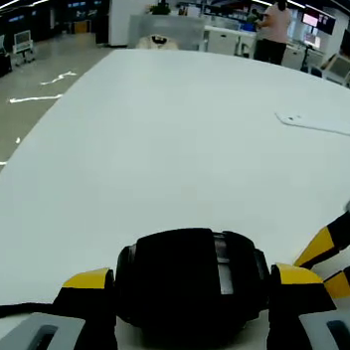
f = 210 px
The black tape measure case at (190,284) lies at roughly 0.074 meters from the camera.
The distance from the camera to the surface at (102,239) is 0.173 meters.
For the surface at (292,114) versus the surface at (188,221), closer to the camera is the surface at (188,221).
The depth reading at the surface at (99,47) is 4.136 meters.
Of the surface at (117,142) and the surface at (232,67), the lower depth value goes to the surface at (117,142).
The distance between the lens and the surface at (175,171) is 0.241 meters.
